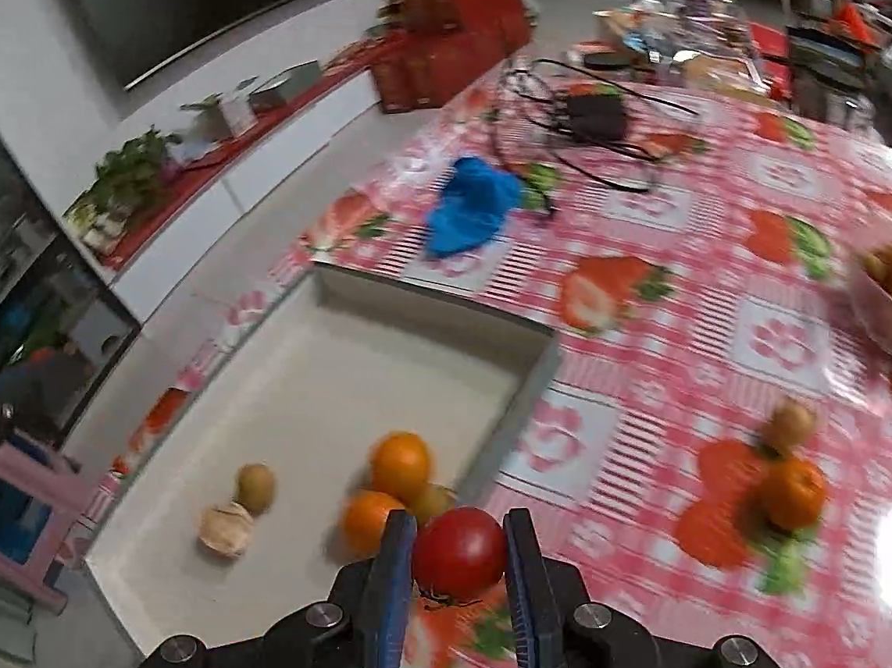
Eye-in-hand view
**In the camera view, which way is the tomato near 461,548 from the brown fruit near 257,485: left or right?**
right

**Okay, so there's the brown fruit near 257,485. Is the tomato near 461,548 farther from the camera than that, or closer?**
closer

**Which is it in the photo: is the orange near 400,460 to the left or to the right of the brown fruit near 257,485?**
right

